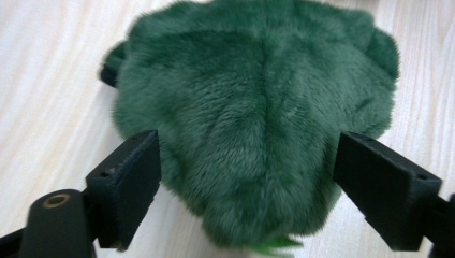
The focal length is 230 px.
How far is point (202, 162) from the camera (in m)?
0.094
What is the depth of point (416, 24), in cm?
18.7
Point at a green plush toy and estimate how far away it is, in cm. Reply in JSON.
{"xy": [258, 113], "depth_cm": 9.3}
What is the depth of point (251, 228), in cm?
8.7
